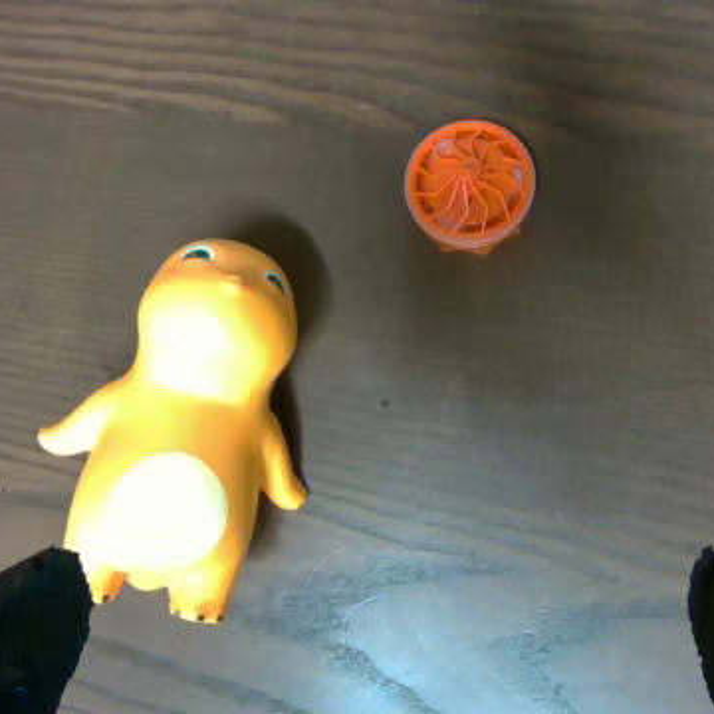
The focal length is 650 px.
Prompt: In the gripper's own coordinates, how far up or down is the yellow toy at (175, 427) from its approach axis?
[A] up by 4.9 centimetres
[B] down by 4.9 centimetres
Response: B

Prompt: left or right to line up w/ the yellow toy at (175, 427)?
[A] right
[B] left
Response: B

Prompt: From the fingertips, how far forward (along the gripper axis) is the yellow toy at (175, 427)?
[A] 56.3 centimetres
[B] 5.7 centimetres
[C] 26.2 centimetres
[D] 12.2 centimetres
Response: D

